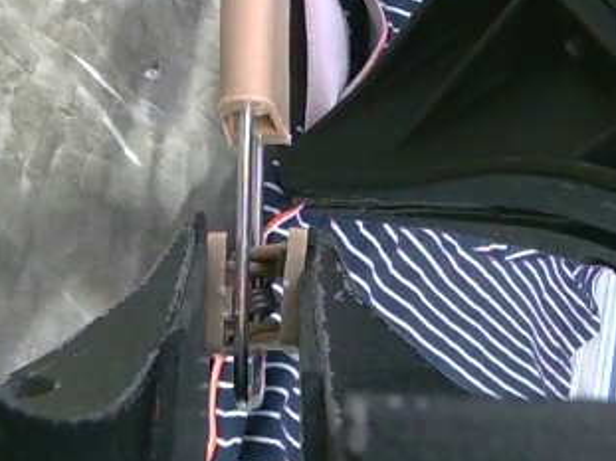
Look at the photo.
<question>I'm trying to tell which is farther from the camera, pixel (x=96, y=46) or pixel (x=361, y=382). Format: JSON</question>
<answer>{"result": "pixel (x=96, y=46)"}</answer>
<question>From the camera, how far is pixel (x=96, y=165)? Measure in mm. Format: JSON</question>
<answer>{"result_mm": 176}</answer>
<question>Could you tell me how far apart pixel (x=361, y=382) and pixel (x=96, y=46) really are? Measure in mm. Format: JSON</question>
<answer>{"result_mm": 123}</answer>
